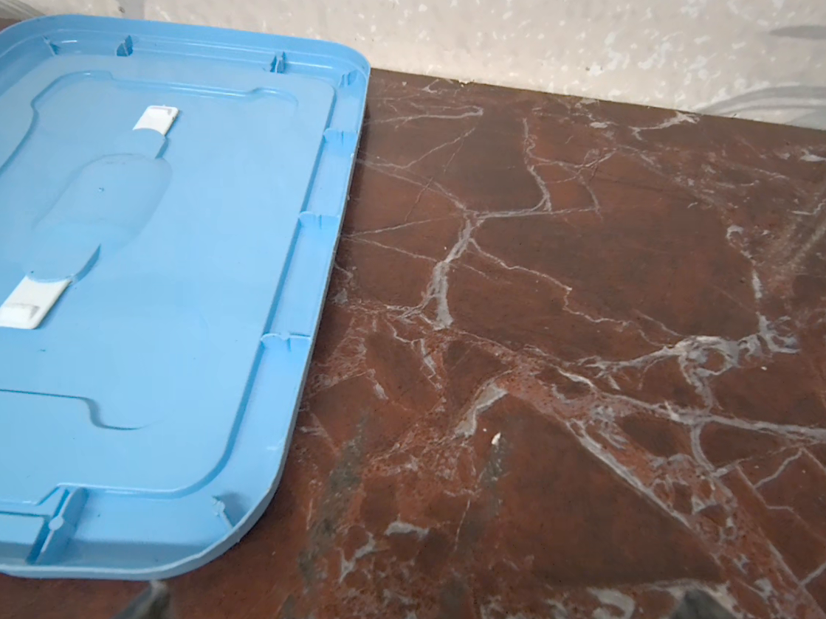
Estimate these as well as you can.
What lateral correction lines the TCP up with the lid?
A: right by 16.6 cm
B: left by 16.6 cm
B
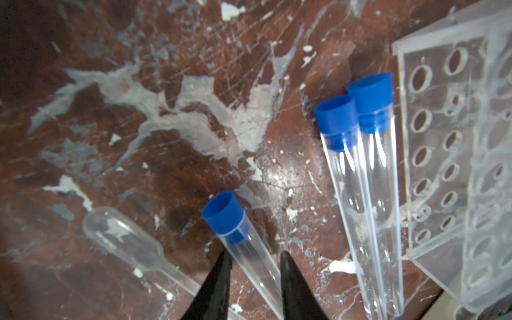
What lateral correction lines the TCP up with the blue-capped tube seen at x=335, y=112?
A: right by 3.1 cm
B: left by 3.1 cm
A
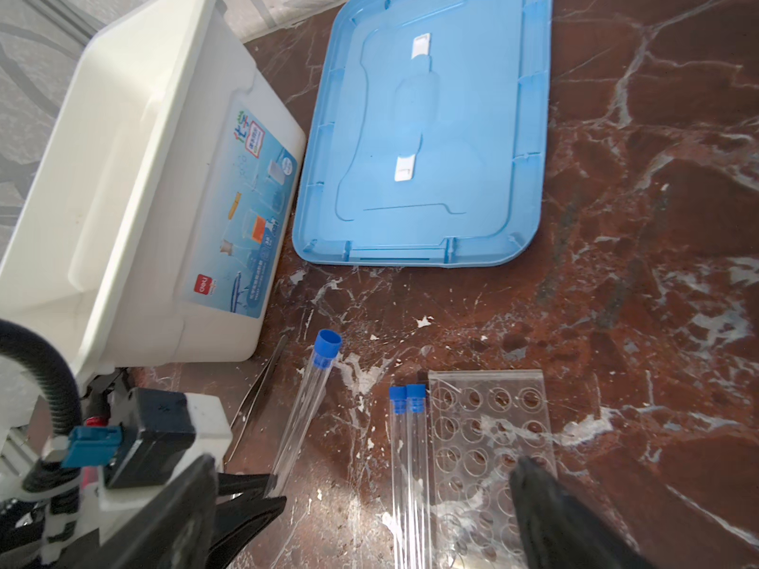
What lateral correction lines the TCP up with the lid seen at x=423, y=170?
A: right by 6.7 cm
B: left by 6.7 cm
A
